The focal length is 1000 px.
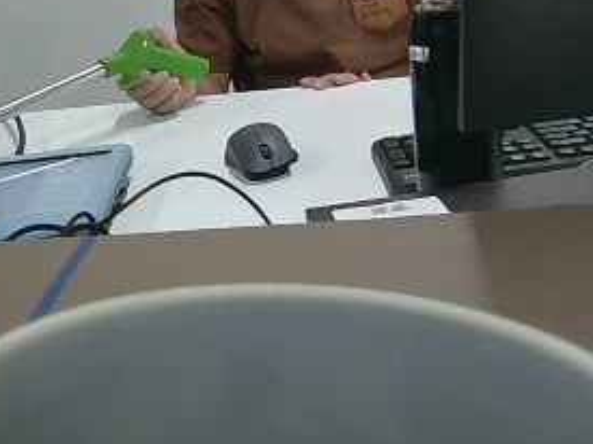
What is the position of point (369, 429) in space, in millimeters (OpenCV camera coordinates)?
(10, 29, 144)

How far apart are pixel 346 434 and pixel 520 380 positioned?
2.6cm

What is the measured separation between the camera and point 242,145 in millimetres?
1054

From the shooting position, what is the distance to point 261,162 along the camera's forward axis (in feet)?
3.364

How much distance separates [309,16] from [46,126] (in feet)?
1.468

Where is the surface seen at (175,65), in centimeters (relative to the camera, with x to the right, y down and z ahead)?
(-15.4, -20.0, 126.2)

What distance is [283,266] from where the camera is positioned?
23.72 inches

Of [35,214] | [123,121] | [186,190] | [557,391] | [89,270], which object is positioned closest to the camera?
[557,391]

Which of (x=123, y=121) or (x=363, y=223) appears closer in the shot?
(x=363, y=223)

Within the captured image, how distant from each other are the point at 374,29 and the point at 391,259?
0.962 m

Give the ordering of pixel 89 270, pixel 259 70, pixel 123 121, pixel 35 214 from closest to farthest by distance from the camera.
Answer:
1. pixel 89 270
2. pixel 35 214
3. pixel 123 121
4. pixel 259 70

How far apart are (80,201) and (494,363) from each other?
84.2 cm

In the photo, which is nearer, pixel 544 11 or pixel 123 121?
pixel 544 11

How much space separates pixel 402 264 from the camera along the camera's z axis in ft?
1.934

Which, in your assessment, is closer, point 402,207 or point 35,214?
point 402,207

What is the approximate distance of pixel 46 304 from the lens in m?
0.583

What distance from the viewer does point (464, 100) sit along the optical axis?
679mm

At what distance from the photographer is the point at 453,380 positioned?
0.139 m

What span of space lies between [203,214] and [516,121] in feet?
1.191

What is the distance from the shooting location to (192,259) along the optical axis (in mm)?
625

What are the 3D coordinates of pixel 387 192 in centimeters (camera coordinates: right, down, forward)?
(8.5, -2.8, 96.0)

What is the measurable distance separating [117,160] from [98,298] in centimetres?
46.0

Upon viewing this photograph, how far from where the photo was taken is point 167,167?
109.8 centimetres
